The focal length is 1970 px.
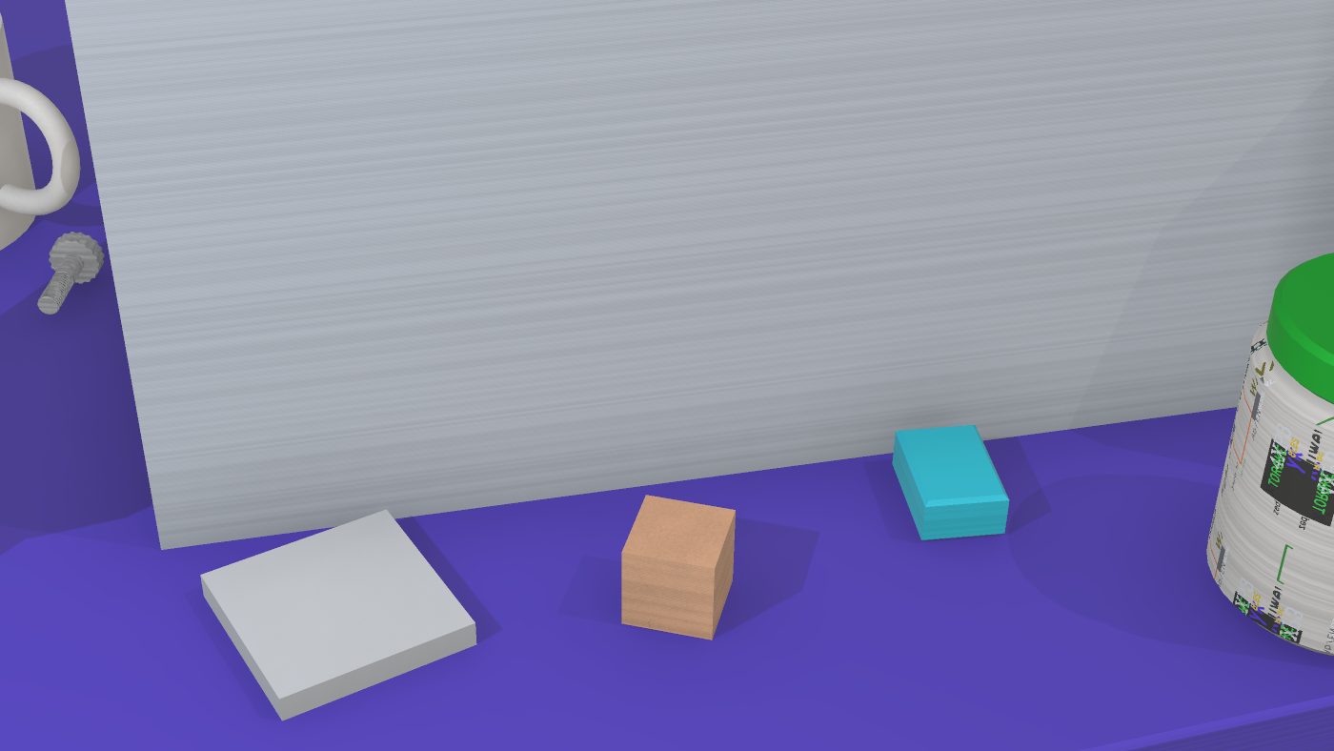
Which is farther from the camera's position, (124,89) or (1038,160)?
(1038,160)

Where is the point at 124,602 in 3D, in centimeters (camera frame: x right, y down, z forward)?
(-16.6, 7.0, 60.5)

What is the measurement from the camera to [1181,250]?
651 millimetres

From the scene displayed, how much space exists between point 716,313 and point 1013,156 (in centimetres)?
10.5

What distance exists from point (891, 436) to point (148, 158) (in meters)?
0.263

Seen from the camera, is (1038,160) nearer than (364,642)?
No

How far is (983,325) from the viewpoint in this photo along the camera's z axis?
65.0 cm

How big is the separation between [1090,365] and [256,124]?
29.3 centimetres

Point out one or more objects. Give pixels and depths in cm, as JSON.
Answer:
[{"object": "tile", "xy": [336, 613], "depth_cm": 59.0}, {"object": "cube", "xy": [677, 567], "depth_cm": 58.2}]

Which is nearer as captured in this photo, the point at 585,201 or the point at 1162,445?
the point at 585,201

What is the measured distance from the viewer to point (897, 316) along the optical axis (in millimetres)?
640

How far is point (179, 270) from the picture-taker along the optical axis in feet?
1.873

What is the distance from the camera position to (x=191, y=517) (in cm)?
62.1

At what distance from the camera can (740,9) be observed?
0.564 metres

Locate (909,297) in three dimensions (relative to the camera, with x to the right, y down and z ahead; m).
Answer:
(0.078, -0.025, 0.637)

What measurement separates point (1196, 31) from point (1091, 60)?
3.4 centimetres

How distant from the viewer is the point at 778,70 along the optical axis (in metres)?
0.578

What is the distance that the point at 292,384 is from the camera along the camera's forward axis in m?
0.602
